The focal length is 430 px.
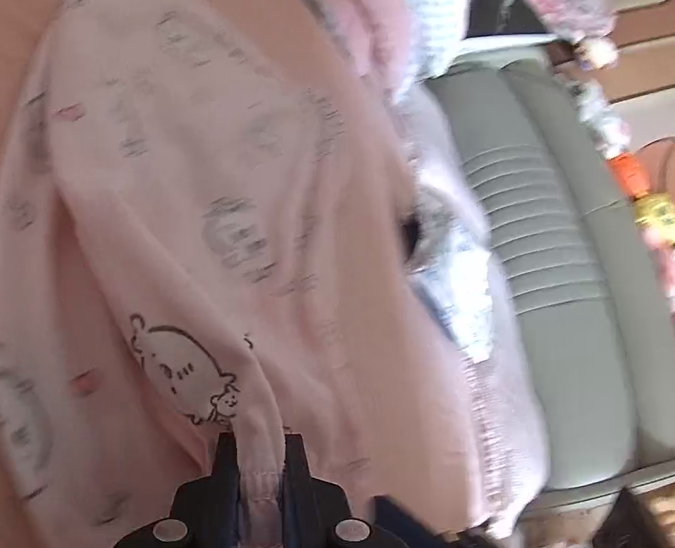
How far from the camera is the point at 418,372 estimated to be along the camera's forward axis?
0.46 m

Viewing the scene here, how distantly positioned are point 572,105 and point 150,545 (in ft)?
5.71

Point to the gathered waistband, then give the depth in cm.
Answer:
(261,484), 10.2 cm

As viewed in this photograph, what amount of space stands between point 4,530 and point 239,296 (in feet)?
0.47

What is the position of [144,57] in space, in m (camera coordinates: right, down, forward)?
(-0.097, -0.121, 0.197)

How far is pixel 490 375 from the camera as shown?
752 millimetres

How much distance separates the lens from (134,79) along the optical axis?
18.4cm

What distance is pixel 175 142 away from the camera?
195 mm

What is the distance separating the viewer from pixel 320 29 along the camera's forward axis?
67.1cm

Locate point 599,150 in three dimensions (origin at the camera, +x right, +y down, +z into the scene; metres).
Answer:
(0.904, -0.439, 1.241)

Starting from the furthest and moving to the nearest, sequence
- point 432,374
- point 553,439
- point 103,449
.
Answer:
1. point 553,439
2. point 432,374
3. point 103,449

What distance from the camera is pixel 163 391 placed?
0.401 feet

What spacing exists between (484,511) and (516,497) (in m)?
0.11

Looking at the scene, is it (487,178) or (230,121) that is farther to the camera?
(487,178)

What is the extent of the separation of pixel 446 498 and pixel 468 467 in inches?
5.59

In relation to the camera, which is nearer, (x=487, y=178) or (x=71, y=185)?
(x=71, y=185)

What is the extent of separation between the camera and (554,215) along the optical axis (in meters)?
1.19

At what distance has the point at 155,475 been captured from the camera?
0.408 feet
